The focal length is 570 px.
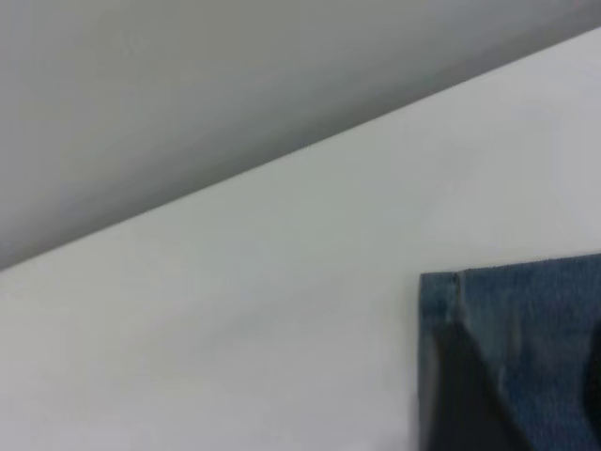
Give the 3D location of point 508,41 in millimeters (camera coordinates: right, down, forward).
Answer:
(160, -150, 459)

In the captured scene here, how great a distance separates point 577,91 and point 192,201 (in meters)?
0.255

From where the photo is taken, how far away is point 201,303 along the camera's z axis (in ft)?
1.208

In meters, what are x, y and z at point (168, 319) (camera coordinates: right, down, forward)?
(-0.089, 0.057, 0.374)

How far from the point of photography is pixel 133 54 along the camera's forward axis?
38.6cm

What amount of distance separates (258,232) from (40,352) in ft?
0.581

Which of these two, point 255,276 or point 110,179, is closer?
point 255,276

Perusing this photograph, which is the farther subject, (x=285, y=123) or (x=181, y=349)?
(x=285, y=123)

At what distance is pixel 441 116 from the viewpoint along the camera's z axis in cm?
36.1

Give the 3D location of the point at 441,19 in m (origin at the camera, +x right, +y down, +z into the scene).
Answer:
(0.099, -0.156, 0.425)

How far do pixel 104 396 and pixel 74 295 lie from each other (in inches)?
3.37

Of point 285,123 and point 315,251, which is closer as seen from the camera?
point 315,251

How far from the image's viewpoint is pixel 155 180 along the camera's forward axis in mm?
497

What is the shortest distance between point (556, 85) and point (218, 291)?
24.0cm

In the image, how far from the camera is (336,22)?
404 mm

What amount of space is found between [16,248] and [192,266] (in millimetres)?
238

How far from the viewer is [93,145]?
0.447 m

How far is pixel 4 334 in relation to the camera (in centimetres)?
42.0

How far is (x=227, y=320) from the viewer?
353 mm

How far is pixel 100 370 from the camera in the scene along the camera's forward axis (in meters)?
0.377

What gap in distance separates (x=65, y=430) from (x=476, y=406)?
34.1cm
